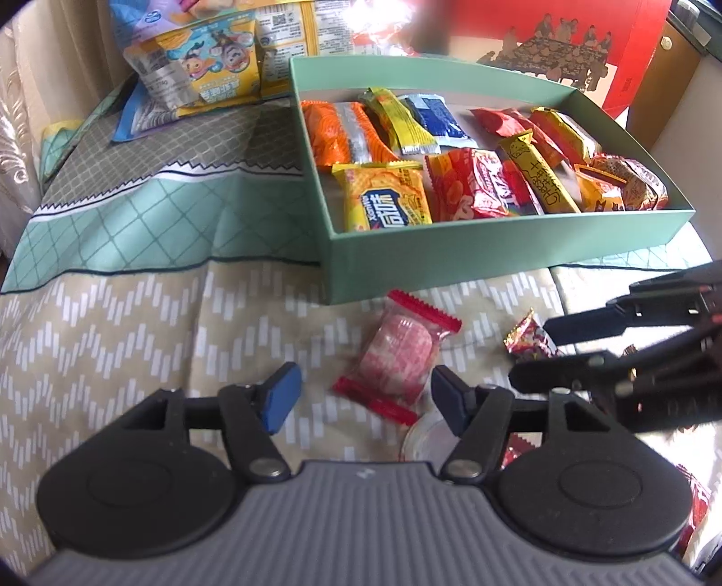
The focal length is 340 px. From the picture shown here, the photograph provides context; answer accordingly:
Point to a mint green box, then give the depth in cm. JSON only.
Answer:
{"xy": [496, 252], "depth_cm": 18.1}

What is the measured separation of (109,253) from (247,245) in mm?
109

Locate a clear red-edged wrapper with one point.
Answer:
[399,356]

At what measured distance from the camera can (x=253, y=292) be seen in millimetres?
184

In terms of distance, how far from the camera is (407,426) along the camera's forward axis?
158mm

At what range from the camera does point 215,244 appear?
19.6 centimetres

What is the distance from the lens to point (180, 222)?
0.210m

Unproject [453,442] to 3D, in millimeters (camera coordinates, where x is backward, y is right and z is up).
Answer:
(-155, 46, -79)

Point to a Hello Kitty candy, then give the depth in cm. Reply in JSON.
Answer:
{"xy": [528, 340], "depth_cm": 17.5}

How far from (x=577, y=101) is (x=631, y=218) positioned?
0.890 feet

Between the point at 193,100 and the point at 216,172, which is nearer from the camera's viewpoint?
the point at 216,172

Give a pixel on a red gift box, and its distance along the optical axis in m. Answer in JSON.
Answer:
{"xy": [564, 49], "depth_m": 0.362}

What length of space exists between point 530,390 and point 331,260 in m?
0.114

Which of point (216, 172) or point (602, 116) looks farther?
point (602, 116)

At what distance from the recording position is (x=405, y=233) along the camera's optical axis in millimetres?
147

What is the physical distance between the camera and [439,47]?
36.5cm

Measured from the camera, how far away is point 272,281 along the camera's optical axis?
18.9 cm

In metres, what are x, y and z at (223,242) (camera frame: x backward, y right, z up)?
(-0.197, -0.088, 0.029)

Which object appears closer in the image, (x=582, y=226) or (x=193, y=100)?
(x=582, y=226)

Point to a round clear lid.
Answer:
[428,437]

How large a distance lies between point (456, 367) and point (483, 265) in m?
0.063

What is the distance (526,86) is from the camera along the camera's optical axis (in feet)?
1.078
